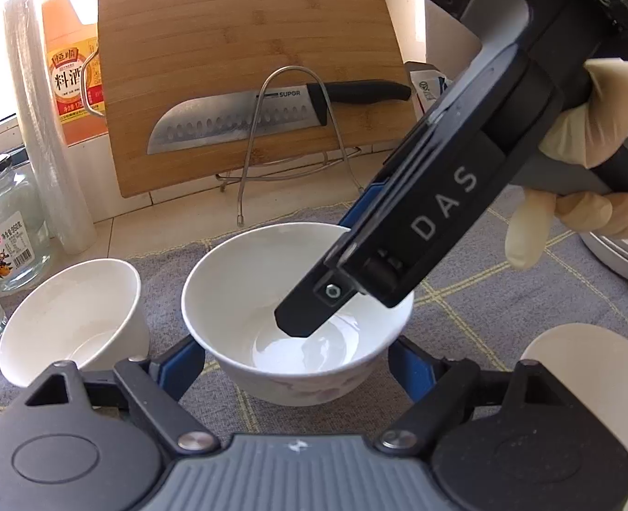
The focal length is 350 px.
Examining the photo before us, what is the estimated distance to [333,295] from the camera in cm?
12.3

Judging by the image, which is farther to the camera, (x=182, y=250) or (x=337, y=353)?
(x=182, y=250)

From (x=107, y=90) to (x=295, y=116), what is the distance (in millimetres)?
202

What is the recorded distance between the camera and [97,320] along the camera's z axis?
0.709 ft

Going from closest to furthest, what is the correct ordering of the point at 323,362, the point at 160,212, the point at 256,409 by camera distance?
the point at 323,362, the point at 256,409, the point at 160,212

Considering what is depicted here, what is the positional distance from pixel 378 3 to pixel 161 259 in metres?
0.417

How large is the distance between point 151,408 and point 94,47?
41.1 cm

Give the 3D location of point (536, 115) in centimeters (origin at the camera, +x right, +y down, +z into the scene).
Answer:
(5.7, -3.6, 7.0)

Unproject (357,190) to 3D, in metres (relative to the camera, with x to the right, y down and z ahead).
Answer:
(0.053, -0.077, 0.408)

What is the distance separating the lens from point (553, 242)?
0.306 metres

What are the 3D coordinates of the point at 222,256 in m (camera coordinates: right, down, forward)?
(-0.048, 0.000, 0.178)

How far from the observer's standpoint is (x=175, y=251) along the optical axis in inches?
12.34

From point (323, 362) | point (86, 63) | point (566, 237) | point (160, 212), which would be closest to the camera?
point (323, 362)

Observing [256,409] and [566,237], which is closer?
[256,409]

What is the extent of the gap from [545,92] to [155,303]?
0.911 feet

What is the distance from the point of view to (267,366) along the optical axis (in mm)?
161

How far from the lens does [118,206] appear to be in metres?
0.392

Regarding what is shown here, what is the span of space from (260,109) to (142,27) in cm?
16.5

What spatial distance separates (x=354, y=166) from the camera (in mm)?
473

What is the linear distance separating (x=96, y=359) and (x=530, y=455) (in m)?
0.176

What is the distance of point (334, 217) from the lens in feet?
1.171

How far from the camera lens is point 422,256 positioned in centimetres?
8.6
